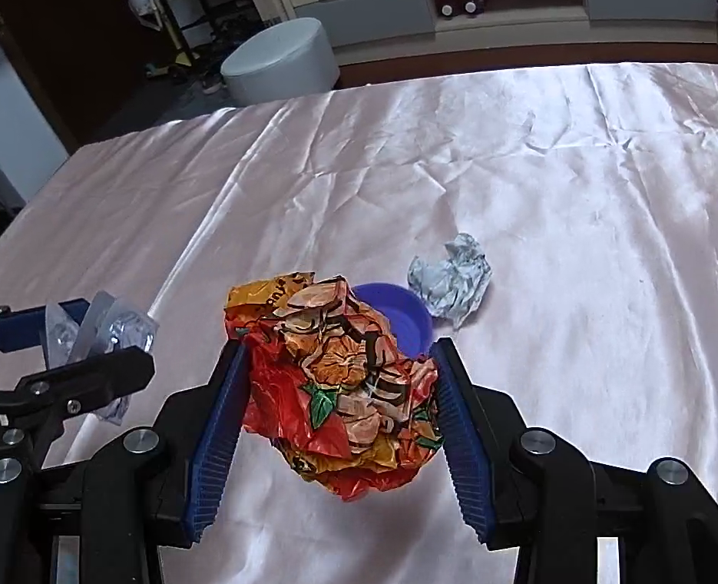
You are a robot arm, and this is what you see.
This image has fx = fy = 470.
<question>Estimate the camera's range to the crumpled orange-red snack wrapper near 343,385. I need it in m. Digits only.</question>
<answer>0.115</answer>
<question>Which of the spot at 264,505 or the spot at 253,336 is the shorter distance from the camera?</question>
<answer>spot at 253,336</answer>
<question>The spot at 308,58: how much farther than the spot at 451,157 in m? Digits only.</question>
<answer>0.817</answer>
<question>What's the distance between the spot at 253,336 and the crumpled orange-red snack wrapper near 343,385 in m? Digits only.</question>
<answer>0.028</answer>
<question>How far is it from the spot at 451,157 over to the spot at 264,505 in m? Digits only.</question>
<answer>0.298</answer>
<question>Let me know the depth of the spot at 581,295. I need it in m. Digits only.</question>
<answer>0.259</answer>
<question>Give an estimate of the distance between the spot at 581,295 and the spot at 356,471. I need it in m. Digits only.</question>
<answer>0.198</answer>
